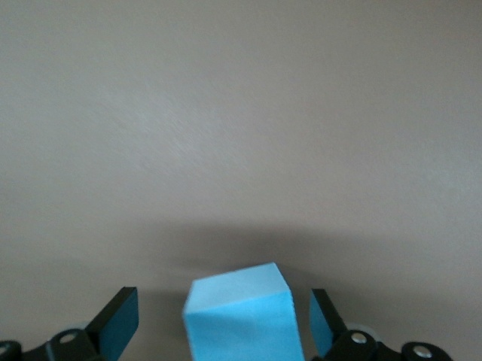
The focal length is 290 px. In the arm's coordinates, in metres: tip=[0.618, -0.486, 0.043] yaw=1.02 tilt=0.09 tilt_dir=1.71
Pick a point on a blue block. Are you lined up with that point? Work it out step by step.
Blue block: at (241, 320)
Where the gripper would land: (225, 293)
Offset right in the picture ≈ 0.009 m
Offset up in the picture ≈ -0.006 m
Picture right, in the arm's axes = (cos(yaw), sin(yaw)) = (cos(1.02), sin(1.02)) = (0.523, 0.852)
Picture up, in the arm's axes = (-sin(yaw), cos(yaw)) = (-0.852, 0.523)
Move = offset right * picture right + offset up * picture up = 0.009 * (0.523, 0.852) + (-0.006) * (-0.852, 0.523) = (0.010, 0.005) m
Goal = tip + move = (0.618, -0.486) + (0.010, 0.005) = (0.628, -0.481) m
Length of the move = sqrt(0.010^2 + 0.005^2) = 0.011 m
Lined up (within 0.02 m)? 0.011 < 0.02, so yes
